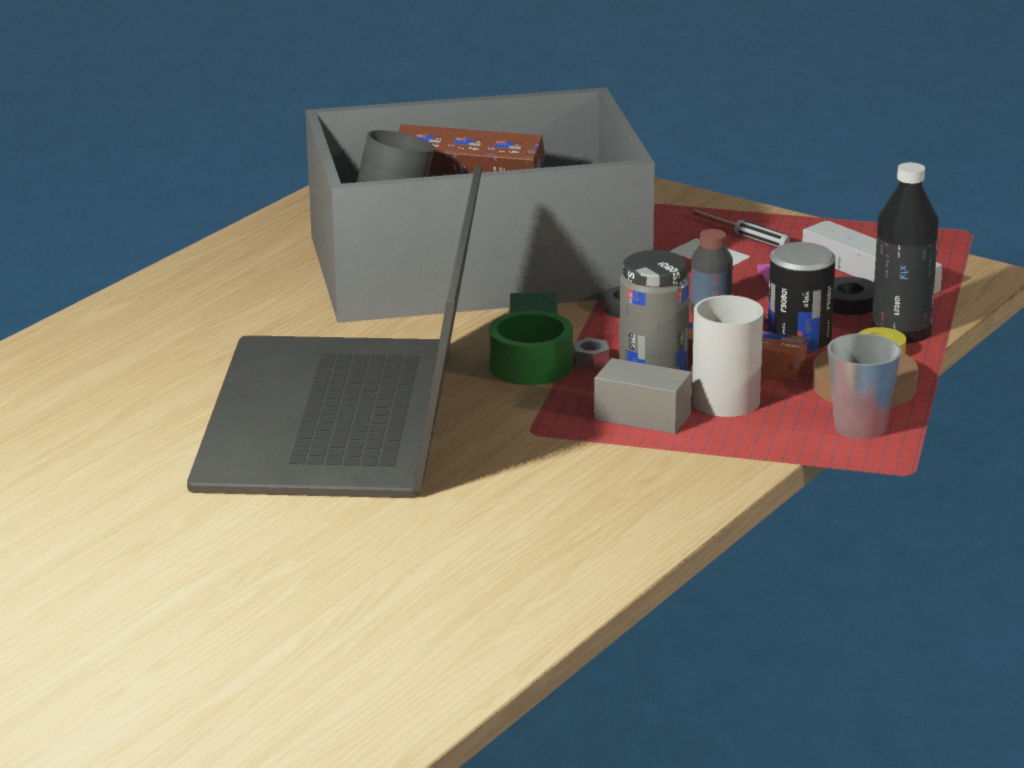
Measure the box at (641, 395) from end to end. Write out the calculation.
True size ≈ 10.5 cm
Endpoints: (594, 387), (690, 404)
Size in the image = √((690 − 594)² + (404 − 387)²) = 97 px
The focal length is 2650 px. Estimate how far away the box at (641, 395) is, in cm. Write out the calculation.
Distance from the camera = focal length × true size ÷ size in the image = 2650 × 10.5 ÷ 97 = 286.9 cm
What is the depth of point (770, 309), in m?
3.031
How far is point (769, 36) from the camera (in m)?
6.503
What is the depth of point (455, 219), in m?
3.086
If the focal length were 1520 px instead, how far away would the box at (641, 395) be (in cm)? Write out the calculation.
Distance from the camera = focal length × true size ÷ size in the image = 1520 × 10.5 ÷ 97 = 164.5 cm
